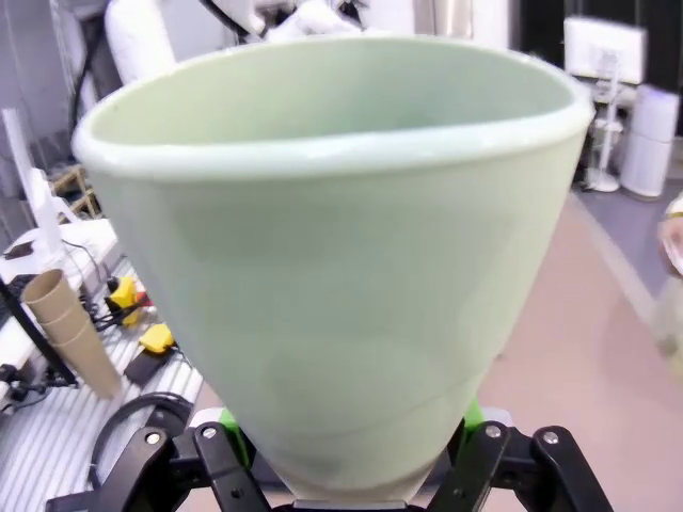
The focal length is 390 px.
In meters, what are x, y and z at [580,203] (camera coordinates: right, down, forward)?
(1.642, -0.468, 2.326)

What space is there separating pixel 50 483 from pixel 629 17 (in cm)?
510.4

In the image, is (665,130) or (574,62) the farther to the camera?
(574,62)

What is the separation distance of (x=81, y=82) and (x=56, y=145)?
2.803 metres

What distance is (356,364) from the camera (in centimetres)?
6.7

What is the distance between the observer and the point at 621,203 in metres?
2.276

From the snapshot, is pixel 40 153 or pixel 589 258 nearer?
pixel 589 258

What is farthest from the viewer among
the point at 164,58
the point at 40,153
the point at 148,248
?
the point at 40,153

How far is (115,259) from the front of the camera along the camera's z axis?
950mm

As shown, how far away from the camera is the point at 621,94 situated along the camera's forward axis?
2.071 metres

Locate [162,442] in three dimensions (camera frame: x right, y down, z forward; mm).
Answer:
(-54, 51, 99)

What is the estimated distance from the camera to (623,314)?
0.444m

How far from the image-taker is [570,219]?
64.6cm

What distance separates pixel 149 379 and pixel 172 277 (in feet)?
2.257

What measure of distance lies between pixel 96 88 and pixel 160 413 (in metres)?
4.954

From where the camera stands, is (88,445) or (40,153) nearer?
(88,445)

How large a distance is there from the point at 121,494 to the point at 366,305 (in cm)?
8.1

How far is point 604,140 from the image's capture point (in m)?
2.220

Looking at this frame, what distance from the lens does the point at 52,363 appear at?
48.5 centimetres

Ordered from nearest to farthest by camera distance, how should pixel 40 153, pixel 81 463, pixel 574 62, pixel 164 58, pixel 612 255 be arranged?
pixel 81 463, pixel 164 58, pixel 612 255, pixel 574 62, pixel 40 153

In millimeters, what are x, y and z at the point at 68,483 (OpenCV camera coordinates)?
(-450, 350, 451)

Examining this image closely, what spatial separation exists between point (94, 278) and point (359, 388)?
101.0 cm

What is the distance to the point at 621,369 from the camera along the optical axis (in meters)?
0.376
